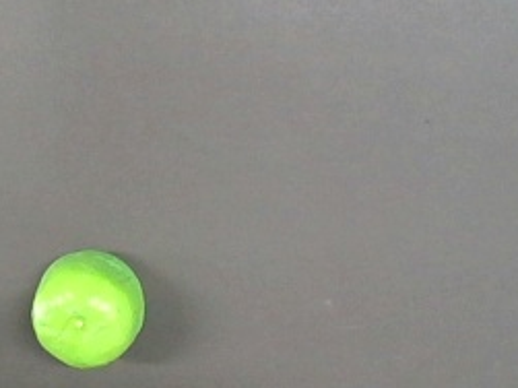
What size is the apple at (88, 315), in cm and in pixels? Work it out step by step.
Physical size ≈ 8.1 cm
Edges: (88, 250), (88, 368)
Size in the image = 368 - 250 = 118 px
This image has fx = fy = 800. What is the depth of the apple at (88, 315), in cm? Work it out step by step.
Depth = focal length * physical size / size in the image = 800 * 8.1 / 118 = 54.9 cm
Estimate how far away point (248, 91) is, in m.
0.556
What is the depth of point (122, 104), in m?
0.561
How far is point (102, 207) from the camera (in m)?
0.574
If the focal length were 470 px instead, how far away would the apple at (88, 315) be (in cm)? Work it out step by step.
Depth = focal length * physical size / size in the image = 470 * 8.1 / 118 = 32.3 cm
